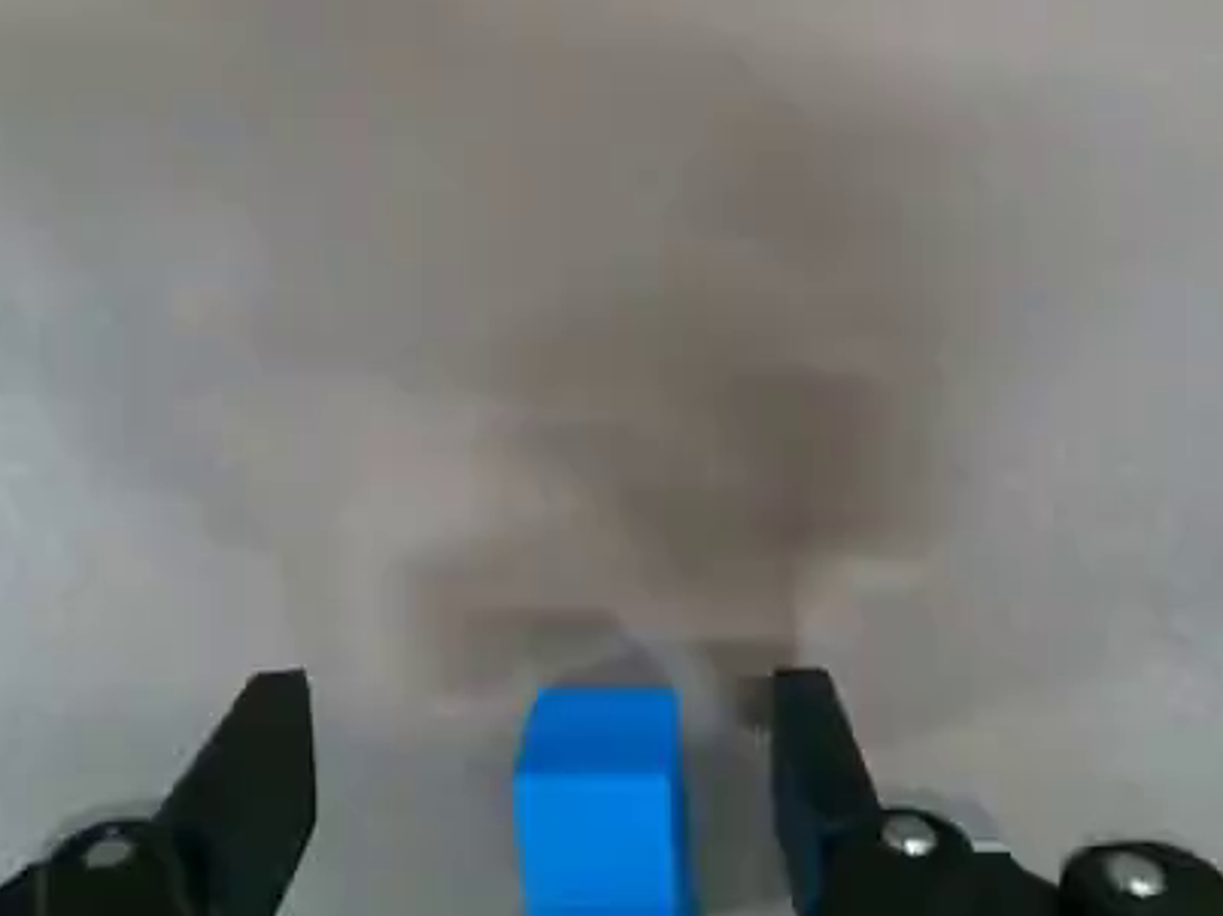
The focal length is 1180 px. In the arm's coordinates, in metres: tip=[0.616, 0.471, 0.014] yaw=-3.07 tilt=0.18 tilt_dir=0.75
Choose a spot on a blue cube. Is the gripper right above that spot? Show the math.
Blue cube: pixel (602, 817)
Going straight down, the gripper lands at: (549, 704)
Offset right in the picture ≈ 0.010 m
Offset up in the picture ≈ -0.003 m
Picture right, in the arm's axes = (cos(yaw), sin(yaw)) = (cos(-3.07), sin(-3.07)) = (-0.997, -0.072)
Picture up, in the arm's axes = (-sin(yaw), cos(yaw)) = (0.072, -0.997)
Move = offset right · picture right + offset up · picture up = 0.010 · (-0.997, -0.072) + (-0.003) · (0.072, -0.997) = (-0.010, 0.002) m
New position = tip + move = (0.616, 0.471) + (-0.010, 0.002) = (0.606, 0.473) m
Distance to move = √((-0.010)² + 0.002²) = 0.010 m
Lined up (within 0.02 m)? 0.010 < 0.02, so yes
